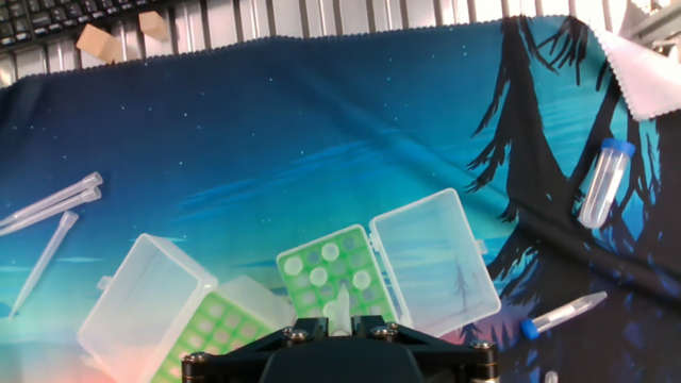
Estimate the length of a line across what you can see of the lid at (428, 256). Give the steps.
True size ≈ 15.6 cm
Opposite edges: (408, 205), (456, 328)
Apparent size = sqrt((456 - 408)^2 + (328 - 205)^2) = 132 px
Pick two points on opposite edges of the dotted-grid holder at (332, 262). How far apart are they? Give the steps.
True size ≈ 8.5 cm
Opposite edges: (293, 303), (378, 271)
Apparent size = sqrt((378 - 293)^2 + (303 - 271)^2) = 91 px
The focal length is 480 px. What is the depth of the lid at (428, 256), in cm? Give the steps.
Distance from the camera = focal length * true size / apparent size = 480 * 15.6 / 132 = 56.7 cm
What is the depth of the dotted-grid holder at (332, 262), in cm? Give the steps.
Distance from the camera = focal length * true size / apparent size = 480 * 8.5 / 91 = 44.8 cm
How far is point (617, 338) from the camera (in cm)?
57.2
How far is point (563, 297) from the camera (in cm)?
57.3
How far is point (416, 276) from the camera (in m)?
0.576
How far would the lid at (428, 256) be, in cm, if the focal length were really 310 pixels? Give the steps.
Distance from the camera = focal length * true size / apparent size = 310 * 15.6 / 132 = 36.6 cm
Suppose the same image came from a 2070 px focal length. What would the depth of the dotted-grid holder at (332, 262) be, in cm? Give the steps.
Distance from the camera = focal length * true size / apparent size = 2070 * 8.5 / 91 = 193.4 cm
